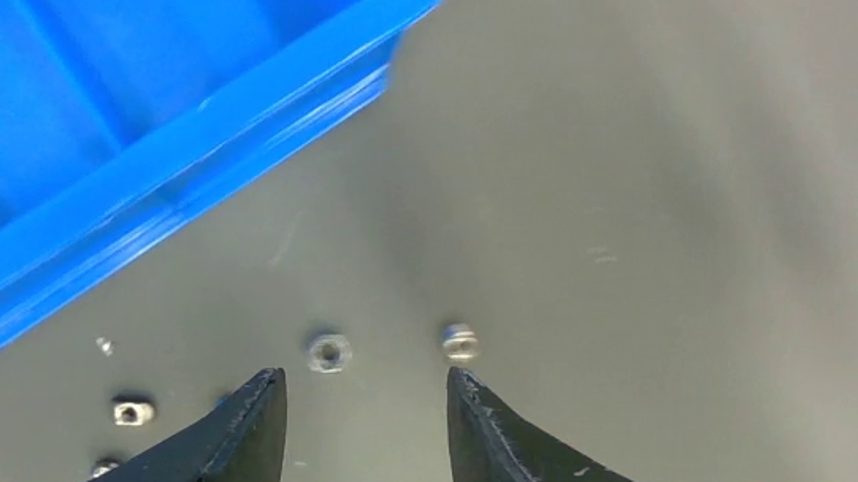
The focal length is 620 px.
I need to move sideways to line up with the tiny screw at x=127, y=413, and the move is 0.08 metres left.
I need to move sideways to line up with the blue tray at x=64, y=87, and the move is 0.10 metres left.
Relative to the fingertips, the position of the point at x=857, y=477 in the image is lower.
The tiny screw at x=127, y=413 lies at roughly 0.22 metres from the camera.
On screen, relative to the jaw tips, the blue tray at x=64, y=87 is higher.
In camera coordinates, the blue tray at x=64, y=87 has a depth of 0.21 metres.
